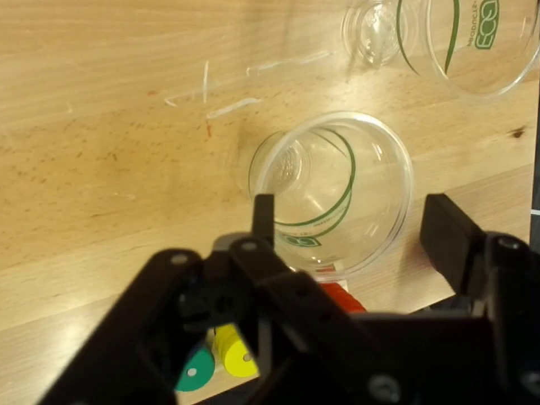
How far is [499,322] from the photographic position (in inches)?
3.18

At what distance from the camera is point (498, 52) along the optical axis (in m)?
0.369

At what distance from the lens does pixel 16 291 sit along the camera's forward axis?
0.282 meters

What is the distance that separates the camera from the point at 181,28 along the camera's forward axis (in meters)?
0.283

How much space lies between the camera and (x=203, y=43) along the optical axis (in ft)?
0.945

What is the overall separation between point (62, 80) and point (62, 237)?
4.04 inches

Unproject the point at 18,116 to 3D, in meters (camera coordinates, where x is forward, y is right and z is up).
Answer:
(0.262, -0.156, 0.054)

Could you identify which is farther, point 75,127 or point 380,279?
point 380,279

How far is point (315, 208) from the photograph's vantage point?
334 mm

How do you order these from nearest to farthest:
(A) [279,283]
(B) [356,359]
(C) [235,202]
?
(B) [356,359]
(A) [279,283]
(C) [235,202]

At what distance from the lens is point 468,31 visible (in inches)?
14.00

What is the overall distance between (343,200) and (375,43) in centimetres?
12.9

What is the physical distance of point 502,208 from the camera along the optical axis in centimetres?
40.8

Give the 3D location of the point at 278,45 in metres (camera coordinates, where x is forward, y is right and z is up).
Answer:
(0.305, 0.007, 0.116)

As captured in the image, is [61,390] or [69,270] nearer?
[61,390]

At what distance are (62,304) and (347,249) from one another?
0.217 m

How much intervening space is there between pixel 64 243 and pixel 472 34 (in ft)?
1.212

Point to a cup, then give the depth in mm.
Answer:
(484, 67), 366 mm
